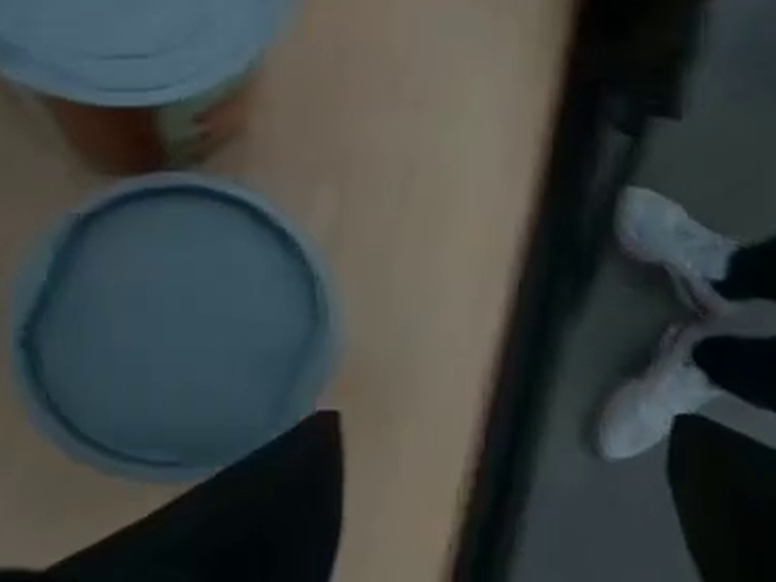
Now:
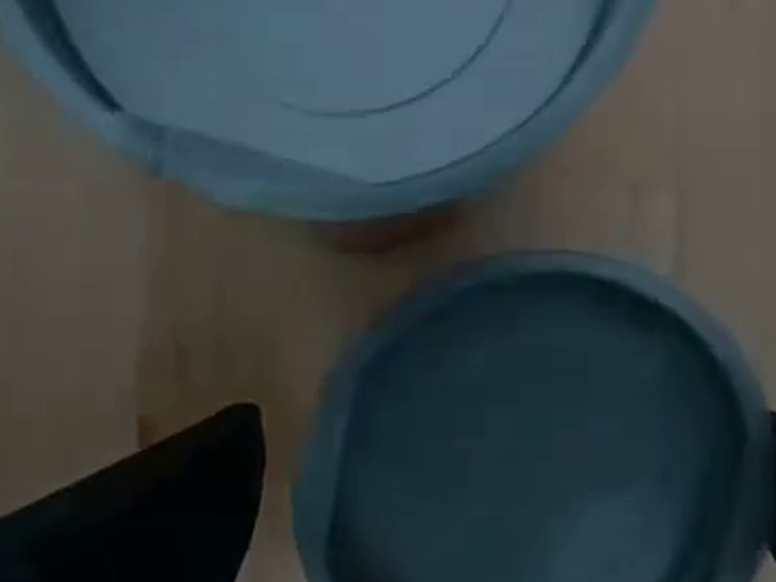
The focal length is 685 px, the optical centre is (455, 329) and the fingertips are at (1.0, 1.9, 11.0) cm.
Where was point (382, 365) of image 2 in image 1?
[88, 224]
